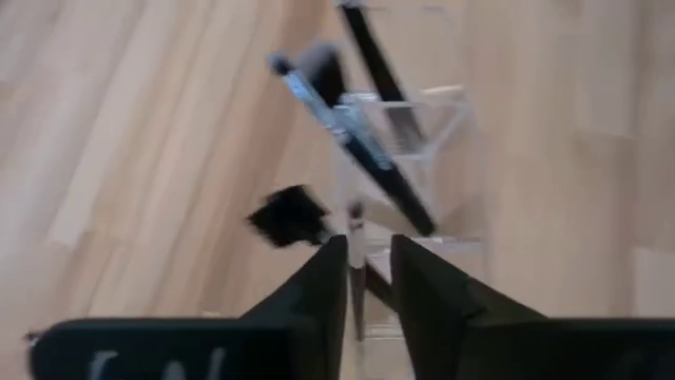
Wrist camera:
Query: how far behind the point at (553, 241), depth-wise, is the point at (45, 21)? Use a full sentence.
Result: Taking the point at (553, 241) as the reference, the point at (45, 21) is farther away by 3.9 cm.
Query: Camera-to-point at (618, 267) range? Use a full sentence.
Result: In this image, the depth of the point at (618, 267) is roughly 22.5 cm.
Query: the depth at the point at (199, 284)? Use a full sentence.
Result: The distance from the camera to the point at (199, 284) comes out to 22.1 cm.
Query: What's the as-the-crow-flies distance from the point at (206, 113) to the point at (605, 162)? Use a full sentence.
Result: In the real scene, the point at (206, 113) and the point at (605, 162) are separated by 29.1 cm, point to point.
Query: Estimate the camera's range to the point at (206, 113). Use a full sentence.
Result: The distance between the lens and the point at (206, 113) is 25.0 cm.
